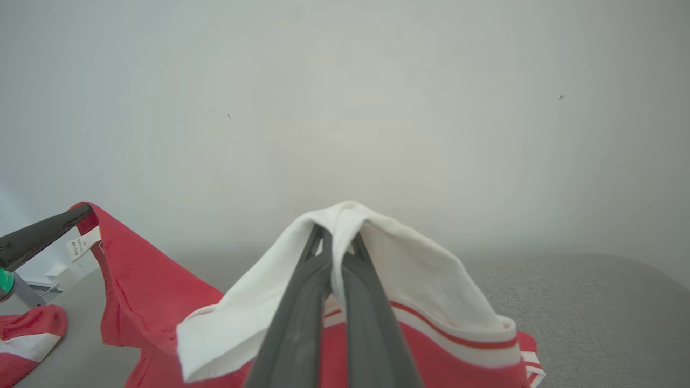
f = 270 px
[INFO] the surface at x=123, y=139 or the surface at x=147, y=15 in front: The surface at x=147, y=15
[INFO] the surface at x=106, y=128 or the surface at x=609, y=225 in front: The surface at x=609, y=225
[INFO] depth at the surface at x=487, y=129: 43cm
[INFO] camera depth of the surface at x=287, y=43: 43cm
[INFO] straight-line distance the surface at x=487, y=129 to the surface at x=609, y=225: 29cm
